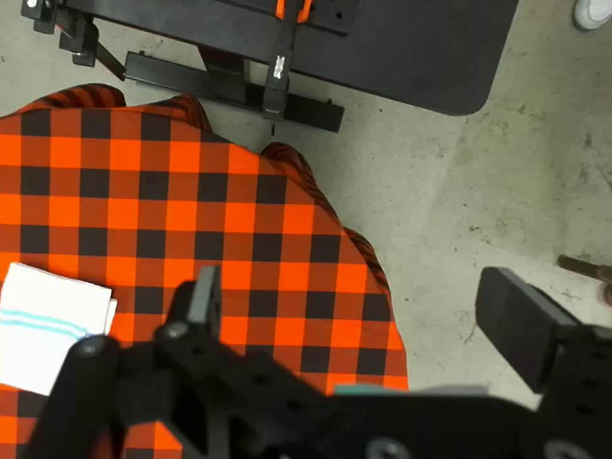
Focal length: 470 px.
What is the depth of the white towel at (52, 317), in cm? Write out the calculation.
True span ≈ 17.4 cm
Edges: (32, 391), (64, 277)
Span in pixels = √((64 − 32)² + (391 − 277)²) = 118 px
Depth = focal length × true span / span in pixels = 470 × 17.4 / 118 = 69.3 cm
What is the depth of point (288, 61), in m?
0.58
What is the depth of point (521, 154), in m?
1.36
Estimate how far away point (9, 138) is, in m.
0.64
